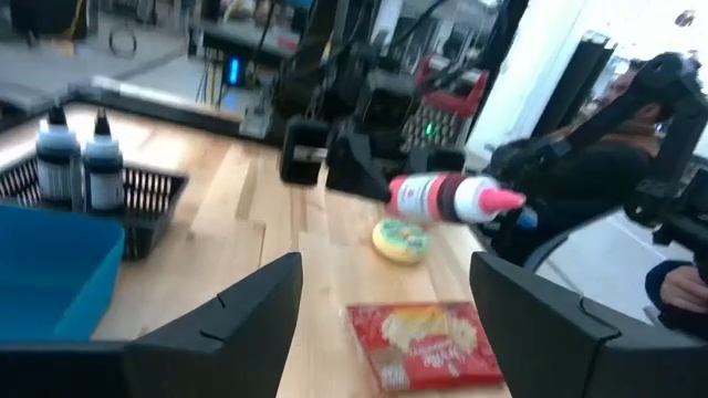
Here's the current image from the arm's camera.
Would you say the surface at 347,80 sits under 900 millimeters away from the camera? Return a boolean.

true

Would you say the surface at 561,333 sits under 40 millimeters away from the camera? Return a boolean.

false

Would you say the surface at 444,351 sits under 710 millimeters away from the camera? Return a boolean.

true

Would you say the surface at 66,325 sits under 100 millimeters away from the camera? Return a boolean.

false

Would you say the surface at 398,363 sits under 700 millimeters away from the camera? Return a boolean.

true

